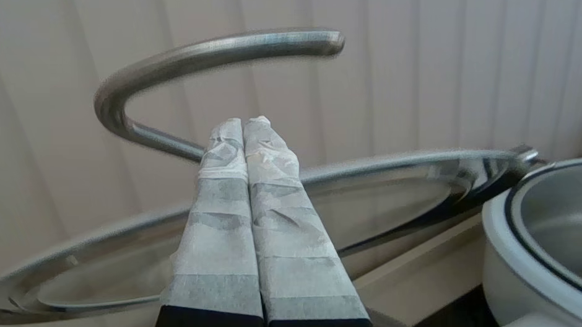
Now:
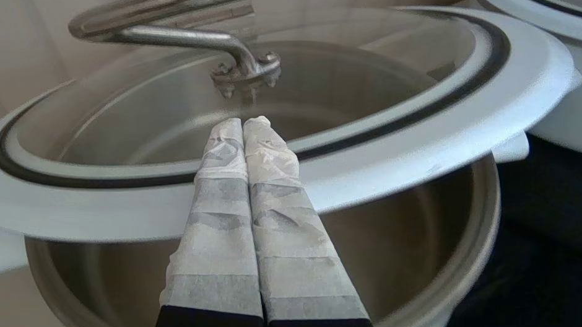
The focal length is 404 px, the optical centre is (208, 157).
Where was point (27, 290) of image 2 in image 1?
out of view
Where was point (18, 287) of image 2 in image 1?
out of view
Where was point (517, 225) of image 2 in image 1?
out of view
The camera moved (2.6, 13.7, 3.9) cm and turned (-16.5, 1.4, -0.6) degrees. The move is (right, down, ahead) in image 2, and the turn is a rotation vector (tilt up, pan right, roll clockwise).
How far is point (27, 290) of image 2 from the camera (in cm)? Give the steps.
Match in image 1: out of view, so can't triangulate
Depth ≈ 37.5 cm
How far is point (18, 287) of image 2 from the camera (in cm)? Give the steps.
Match in image 1: out of view, so can't triangulate
Depth ≈ 37.9 cm
